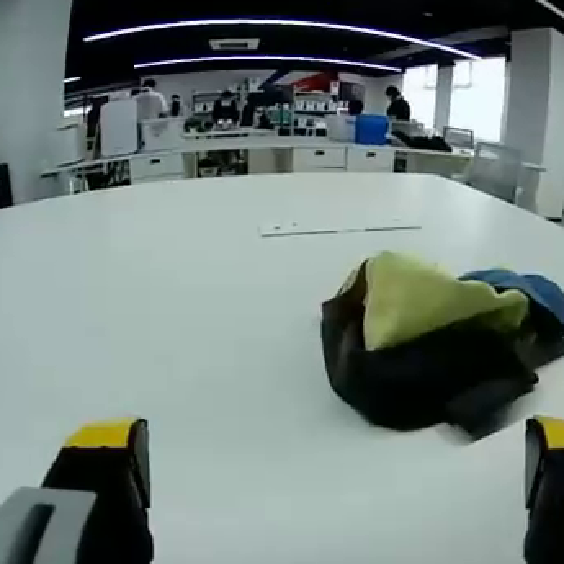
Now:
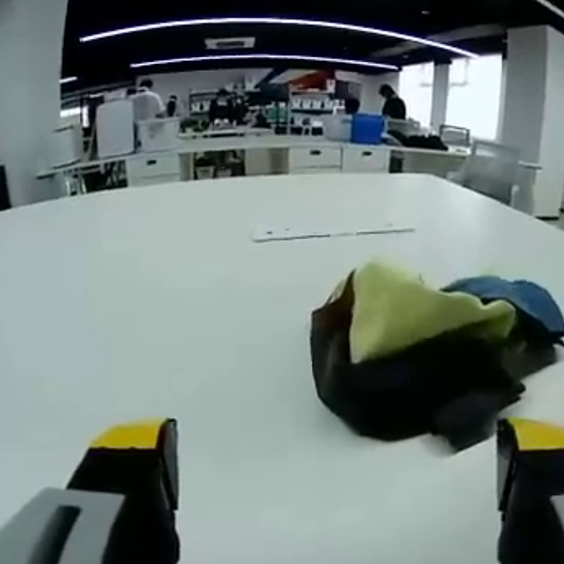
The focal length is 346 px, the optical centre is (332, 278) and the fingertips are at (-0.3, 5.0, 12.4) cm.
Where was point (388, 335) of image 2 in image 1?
[402, 324]
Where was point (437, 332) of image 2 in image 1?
[452, 321]
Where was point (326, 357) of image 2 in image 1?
[339, 347]
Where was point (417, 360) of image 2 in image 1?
[431, 349]
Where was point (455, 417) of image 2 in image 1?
[468, 406]
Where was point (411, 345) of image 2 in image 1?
[425, 334]
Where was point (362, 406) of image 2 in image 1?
[375, 395]
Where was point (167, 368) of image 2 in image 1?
[170, 361]
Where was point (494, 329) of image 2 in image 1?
[507, 319]
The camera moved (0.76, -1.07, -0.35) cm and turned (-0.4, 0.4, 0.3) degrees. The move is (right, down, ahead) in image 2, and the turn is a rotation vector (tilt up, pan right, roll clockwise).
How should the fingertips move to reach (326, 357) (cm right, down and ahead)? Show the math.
Match in image 1: (339, 347)
Lens distortion: small
Corrected for the turn = (339, 347) rotated by (0.4, -0.4, -0.3) degrees = (337, 344)
Shift in y = 344 - 357 = -13 px
Pixels from centre = 344 - 278 = 66 px
Depth = (focal length × move down - pixels from centre × move ahead) / shift = (346 × (-1.07) - 66 × (-0.35)) / (-13) = (-370.22 - (-23.1)) / (-13) = -347.12 / (-13) = 26.7 cm
Right of the camera ≈ -0.5 cm
Down from the camera ≈ 6.3 cm
From the fingertips = (right, down, depth) - fingertips = (-0.5, 6.3, 26.7) - (-0.3, 5.0, 12.4) = (-0.2, 1.3, 14.3) cm
If I closed now, would that point be between the fingertips? no
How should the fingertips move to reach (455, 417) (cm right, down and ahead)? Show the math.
Match in image 1: (468, 406)
Lens distortion: large, but it mostly cancels out here
Corrected for the turn = (468, 406) rotated by (0.4, -0.4, -0.3) degrees = (466, 402)
Shift in y = 402 - 417 = -15 px
Pixels from centre = 402 - 278 = 124 px
Depth = (focal length × move down - pixels from centre × move ahead) / shift = (346 × (-1.07) - 124 × (-0.35)) / (-15) = (-370.22 - (-43.4)) / (-15) = -326.82 / (-15) = 21.8 cm
Right of the camera ≈ 8.6 cm
Down from the camera ≈ 9.8 cm
From the fingertips = (right, down, depth) - fingertips = (8.6, 9.8, 21.8) - (-0.3, 5.0, 12.4) = (8.9, 4.8, 9.4) cm
If I closed now, would that point be between the fingertips? no
